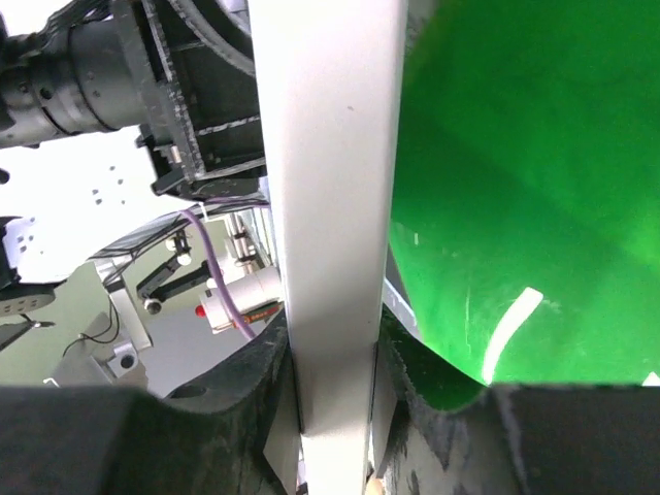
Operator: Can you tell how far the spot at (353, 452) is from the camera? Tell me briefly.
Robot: 13.1 centimetres.
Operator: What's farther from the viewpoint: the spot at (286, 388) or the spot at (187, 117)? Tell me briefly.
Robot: The spot at (187, 117) is deeper.
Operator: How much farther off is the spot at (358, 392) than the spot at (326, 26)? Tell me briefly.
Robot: 4.9 centimetres.
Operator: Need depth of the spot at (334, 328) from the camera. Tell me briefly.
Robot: I'd say 10.2 centimetres.
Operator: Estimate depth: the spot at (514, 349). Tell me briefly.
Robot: That's 24.8 centimetres.
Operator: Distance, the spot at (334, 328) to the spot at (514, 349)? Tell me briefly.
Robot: Close to 18.2 centimetres.
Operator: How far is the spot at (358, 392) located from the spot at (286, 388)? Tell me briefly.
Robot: It's about 3.1 centimetres.
